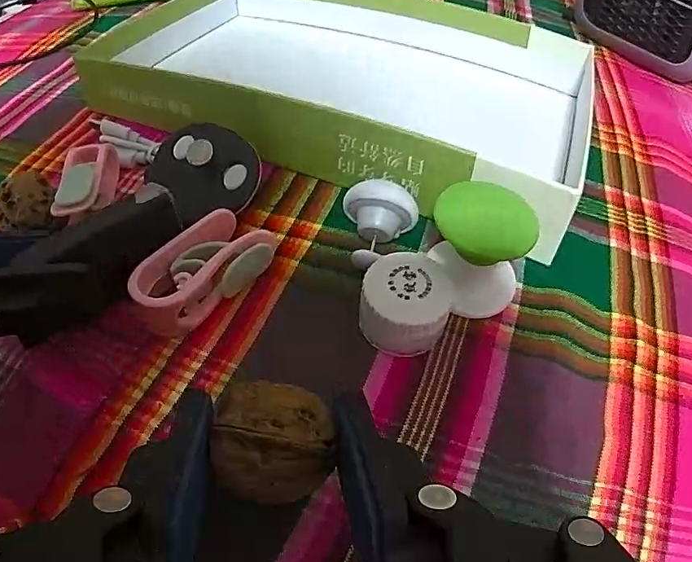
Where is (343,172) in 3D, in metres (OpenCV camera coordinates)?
(-0.001, -0.042, 0.192)

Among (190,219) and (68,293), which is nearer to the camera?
(68,293)

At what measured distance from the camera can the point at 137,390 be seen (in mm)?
138

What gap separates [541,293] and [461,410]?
0.184 feet

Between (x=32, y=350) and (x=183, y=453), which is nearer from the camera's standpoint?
(x=183, y=453)

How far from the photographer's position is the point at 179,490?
0.262 feet

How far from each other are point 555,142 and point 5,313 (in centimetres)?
24.0

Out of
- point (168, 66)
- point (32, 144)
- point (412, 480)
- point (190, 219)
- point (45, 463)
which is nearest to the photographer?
point (412, 480)

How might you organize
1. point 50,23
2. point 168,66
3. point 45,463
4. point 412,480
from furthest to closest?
point 50,23, point 168,66, point 45,463, point 412,480

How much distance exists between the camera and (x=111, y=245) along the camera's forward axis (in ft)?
0.47

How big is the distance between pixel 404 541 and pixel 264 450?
4.0cm

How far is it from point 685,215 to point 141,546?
9.92 inches

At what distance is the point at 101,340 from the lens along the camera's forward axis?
14.9cm

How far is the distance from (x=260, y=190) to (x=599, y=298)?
13.8cm

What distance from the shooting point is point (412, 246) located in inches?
7.10

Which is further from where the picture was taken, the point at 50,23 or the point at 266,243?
the point at 50,23

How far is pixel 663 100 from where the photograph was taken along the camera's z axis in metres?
0.28

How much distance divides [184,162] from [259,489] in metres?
0.13

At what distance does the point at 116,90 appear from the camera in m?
0.22

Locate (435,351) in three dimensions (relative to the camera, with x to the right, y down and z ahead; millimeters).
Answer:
(28, 22, 153)

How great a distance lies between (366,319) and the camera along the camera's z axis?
147 mm

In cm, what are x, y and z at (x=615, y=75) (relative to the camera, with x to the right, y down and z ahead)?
(19.7, -14.2, 29.8)

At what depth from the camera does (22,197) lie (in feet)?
0.52
